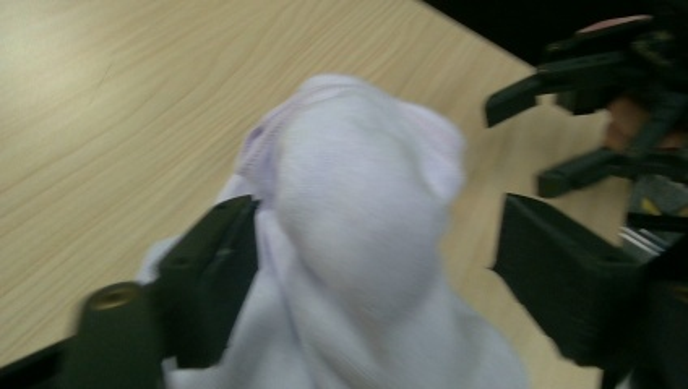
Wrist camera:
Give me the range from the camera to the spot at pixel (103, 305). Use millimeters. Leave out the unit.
62

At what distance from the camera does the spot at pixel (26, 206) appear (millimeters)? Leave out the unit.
208

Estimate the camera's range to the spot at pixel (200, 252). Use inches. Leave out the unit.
2.8

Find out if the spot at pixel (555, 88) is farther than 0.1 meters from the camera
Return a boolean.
True

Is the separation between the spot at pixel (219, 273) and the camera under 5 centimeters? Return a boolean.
False

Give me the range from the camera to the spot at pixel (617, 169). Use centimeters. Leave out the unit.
19.6

